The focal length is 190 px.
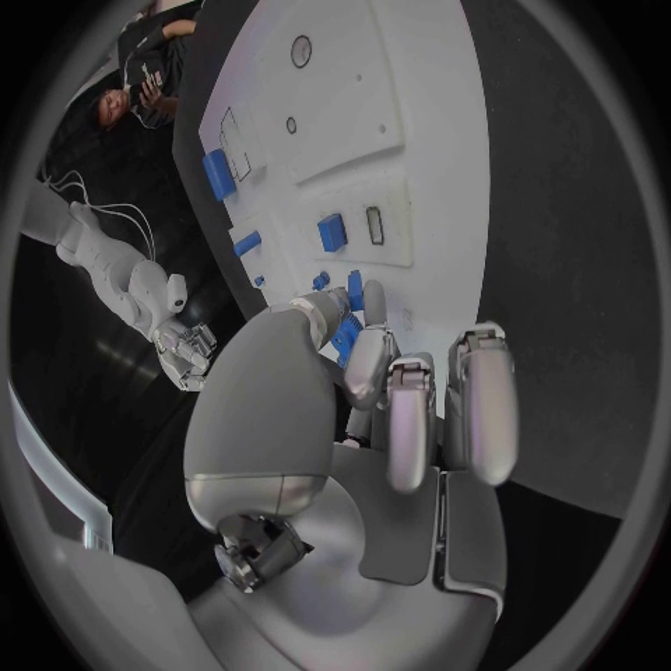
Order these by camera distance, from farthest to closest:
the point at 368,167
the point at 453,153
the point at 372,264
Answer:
the point at 372,264, the point at 368,167, the point at 453,153

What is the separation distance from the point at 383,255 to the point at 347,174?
0.058 m

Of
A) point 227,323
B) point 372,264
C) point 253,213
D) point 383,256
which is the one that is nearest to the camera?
point 383,256

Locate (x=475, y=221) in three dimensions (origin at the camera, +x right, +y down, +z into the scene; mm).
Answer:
(82, -55, 88)

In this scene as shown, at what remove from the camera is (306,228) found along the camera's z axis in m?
0.178

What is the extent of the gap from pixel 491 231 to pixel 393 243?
0.067 m

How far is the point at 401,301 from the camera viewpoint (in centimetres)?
16.3

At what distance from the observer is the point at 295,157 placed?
13.5cm

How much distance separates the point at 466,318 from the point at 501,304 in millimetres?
29

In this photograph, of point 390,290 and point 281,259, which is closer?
point 390,290

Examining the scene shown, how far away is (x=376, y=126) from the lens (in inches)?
3.42

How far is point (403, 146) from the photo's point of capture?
0.091 m

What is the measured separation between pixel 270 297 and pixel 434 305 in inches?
11.68

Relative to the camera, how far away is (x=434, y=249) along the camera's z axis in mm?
117

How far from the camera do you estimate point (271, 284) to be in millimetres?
291

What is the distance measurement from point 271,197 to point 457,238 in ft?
0.650

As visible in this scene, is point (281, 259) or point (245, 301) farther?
point (245, 301)

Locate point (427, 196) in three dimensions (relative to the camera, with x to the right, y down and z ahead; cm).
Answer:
(5.6, -7.0, 10.0)

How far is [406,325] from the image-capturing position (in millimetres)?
175

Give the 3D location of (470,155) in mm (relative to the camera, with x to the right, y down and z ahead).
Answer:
(71, -78, 70)

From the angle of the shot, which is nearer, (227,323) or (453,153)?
(453,153)

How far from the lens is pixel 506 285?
93 mm

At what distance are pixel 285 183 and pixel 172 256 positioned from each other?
978 millimetres
